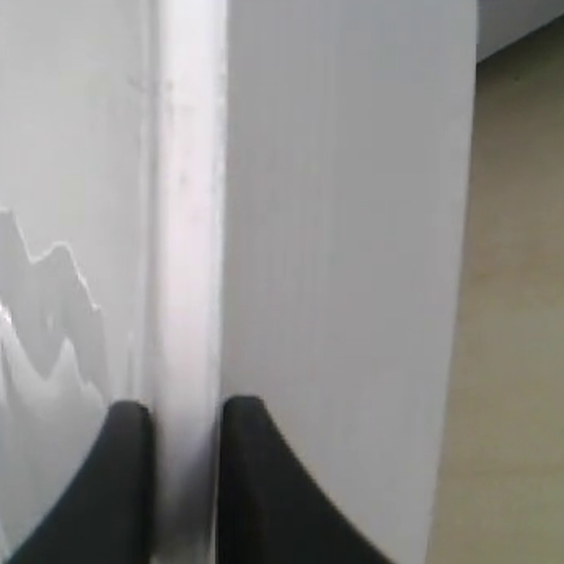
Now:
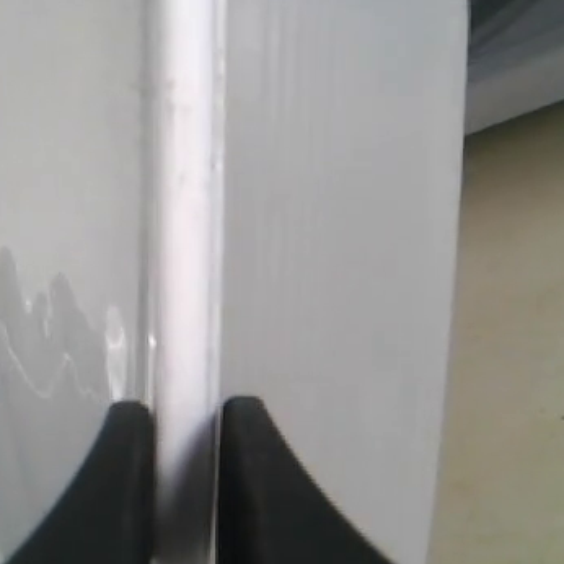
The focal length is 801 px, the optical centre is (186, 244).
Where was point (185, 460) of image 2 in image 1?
moved
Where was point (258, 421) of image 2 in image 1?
on the gripper
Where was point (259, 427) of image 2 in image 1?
on the gripper
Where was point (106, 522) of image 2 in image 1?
on the gripper
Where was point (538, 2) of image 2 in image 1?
out of view
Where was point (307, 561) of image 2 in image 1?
on the gripper
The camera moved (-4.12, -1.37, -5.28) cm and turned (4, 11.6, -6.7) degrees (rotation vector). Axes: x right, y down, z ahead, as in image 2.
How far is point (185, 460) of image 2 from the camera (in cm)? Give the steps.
In image 1: it moved, so can't triangulate
Depth: about 9.9 cm
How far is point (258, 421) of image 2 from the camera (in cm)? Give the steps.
In image 1: it moves with the camera, so can't triangulate
Depth: about 10.6 cm
